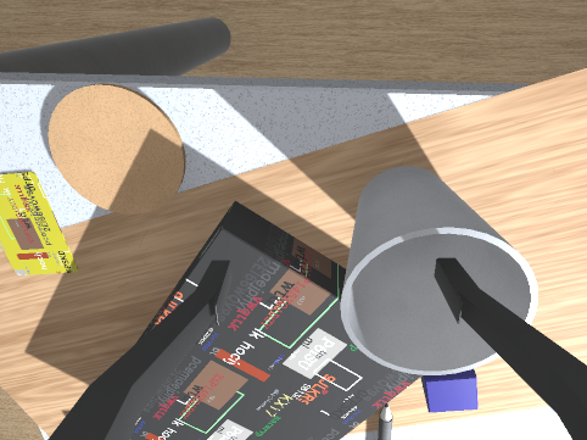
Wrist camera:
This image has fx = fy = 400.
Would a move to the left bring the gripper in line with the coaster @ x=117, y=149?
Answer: yes
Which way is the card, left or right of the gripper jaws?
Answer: That's left.
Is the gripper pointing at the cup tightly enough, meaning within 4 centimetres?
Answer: no
